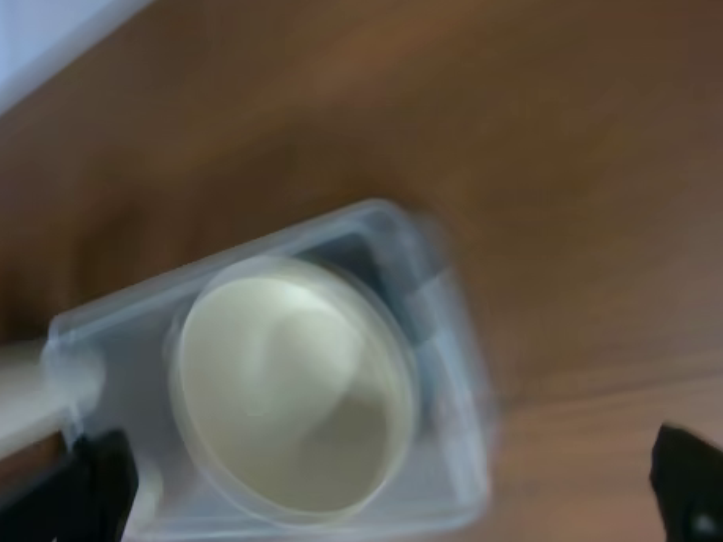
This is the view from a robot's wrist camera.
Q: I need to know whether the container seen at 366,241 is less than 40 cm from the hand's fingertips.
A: Yes
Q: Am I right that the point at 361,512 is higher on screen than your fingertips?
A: No
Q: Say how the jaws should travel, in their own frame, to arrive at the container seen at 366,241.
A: Left: 1.4 cm; down: 7.2 cm; forward: 29.1 cm
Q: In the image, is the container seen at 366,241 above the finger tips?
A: Yes
